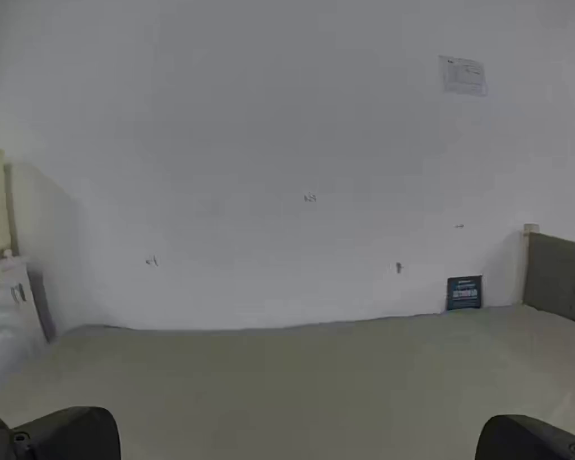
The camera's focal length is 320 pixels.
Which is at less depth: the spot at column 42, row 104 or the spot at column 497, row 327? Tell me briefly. The spot at column 497, row 327 is nearer.
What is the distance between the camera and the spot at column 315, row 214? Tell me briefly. About 46.2 inches from the camera.
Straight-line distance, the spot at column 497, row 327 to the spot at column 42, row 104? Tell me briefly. It comes to 82.6 inches.
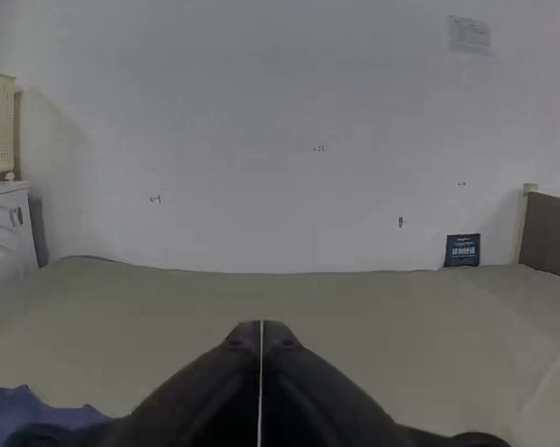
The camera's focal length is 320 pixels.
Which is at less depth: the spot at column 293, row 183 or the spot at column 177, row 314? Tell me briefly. The spot at column 177, row 314 is nearer.
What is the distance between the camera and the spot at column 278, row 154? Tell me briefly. About 45.2 inches from the camera.
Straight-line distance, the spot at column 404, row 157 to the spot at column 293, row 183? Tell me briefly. It comes to 17.5 inches.
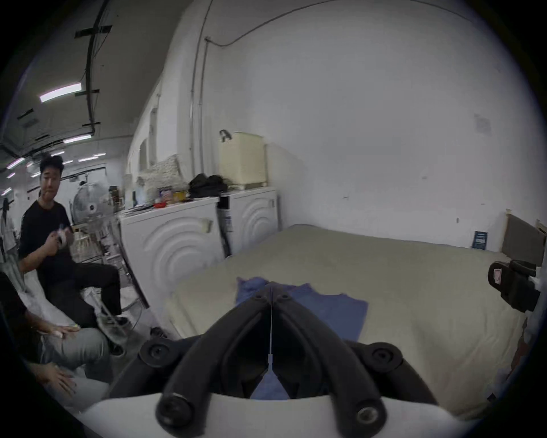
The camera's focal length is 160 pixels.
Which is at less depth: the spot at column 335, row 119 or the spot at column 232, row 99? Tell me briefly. The spot at column 335, row 119 is nearer.
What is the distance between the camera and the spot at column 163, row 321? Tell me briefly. About 24.6 inches from the camera.
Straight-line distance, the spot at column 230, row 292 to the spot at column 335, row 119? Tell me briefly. It comes to 54.3 inches.
